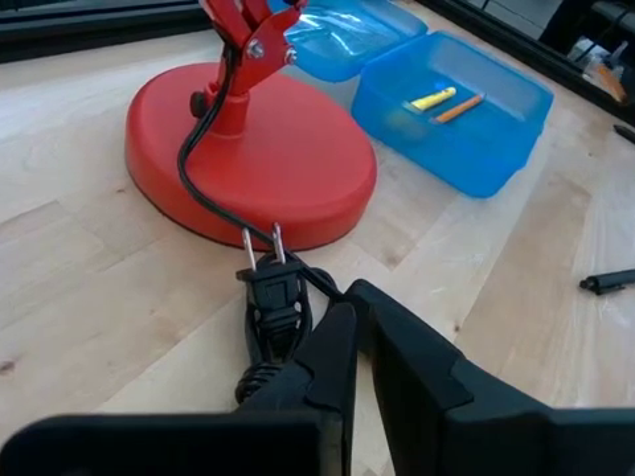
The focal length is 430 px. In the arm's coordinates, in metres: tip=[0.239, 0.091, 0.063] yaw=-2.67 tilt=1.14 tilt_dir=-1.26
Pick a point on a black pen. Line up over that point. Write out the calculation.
Black pen: at (601, 283)
Spot straight below the gripper: (276, 427)
Error right in the picture ~ 0.216 m
Error up in the picture ~ 0.117 m
Picture right, in the arm's axes = (cos(yaw), sin(yaw)) = (cos(-2.67), sin(-2.67)) = (-0.891, -0.454)
Picture up, in the arm's axes = (-sin(yaw), cos(yaw)) = (0.454, -0.891)
Move = error right * picture right + error up * picture up = 0.216 * (-0.891, -0.454) + 0.117 * (0.454, -0.891) = (-0.139, -0.202) m
New position = tip + move = (0.239, 0.091) + (-0.139, -0.202) = (0.100, -0.111) m
Distance to move = sqrt((-0.139)**2 + (-0.202)**2) = 0.245 m
Lined up before the move (within 0.02 m)? 0.245 >= 0.02, so no
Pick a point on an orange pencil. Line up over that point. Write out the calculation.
Orange pencil: at (457, 111)
Spot straight below the gripper: (276, 427)
Error right in the picture ~ 0.150 m
Error up in the picture ~ 0.304 m
Picture right, in the arm's axes = (cos(yaw), sin(yaw)) = (cos(-2.67), sin(-2.67)) = (-0.891, -0.454)
Picture up, in the arm's axes = (-sin(yaw), cos(yaw)) = (0.454, -0.891)
Move = error right * picture right + error up * picture up = 0.150 * (-0.891, -0.454) + 0.304 * (0.454, -0.891) = (0.004, -0.339) m
New position = tip + move = (0.239, 0.091) + (0.004, -0.339) = (0.243, -0.248) m
Distance to move = sqrt(0.004**2 + (-0.339)**2) = 0.339 m
Lined up before the move (within 0.02 m)? 0.339 >= 0.02, so no
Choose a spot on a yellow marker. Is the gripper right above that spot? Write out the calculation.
Yellow marker: at (434, 99)
Spot straight below the gripper: (276, 427)
Error right in the picture ~ 0.125 m
Error up in the picture ~ 0.308 m
Picture right, in the arm's axes = (cos(yaw), sin(yaw)) = (cos(-2.67), sin(-2.67)) = (-0.891, -0.454)
Picture up, in the arm's axes = (-sin(yaw), cos(yaw)) = (0.454, -0.891)
Move = error right * picture right + error up * picture up = 0.125 * (-0.891, -0.454) + 0.308 * (0.454, -0.891) = (0.028, -0.331) m
New position = tip + move = (0.239, 0.091) + (0.028, -0.331) = (0.267, -0.240) m
Distance to move = sqrt(0.028**2 + (-0.331)**2) = 0.332 m
Lined up (within 0.02 m)? 0.332 >= 0.02, so no
